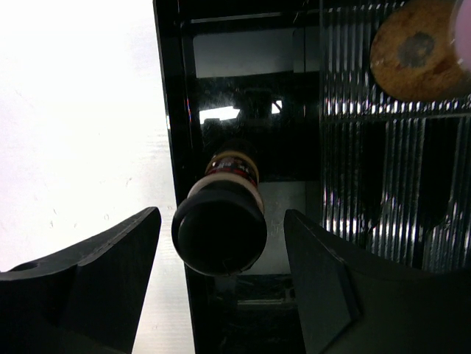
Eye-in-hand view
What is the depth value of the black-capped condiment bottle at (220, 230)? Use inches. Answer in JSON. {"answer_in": 4.5}
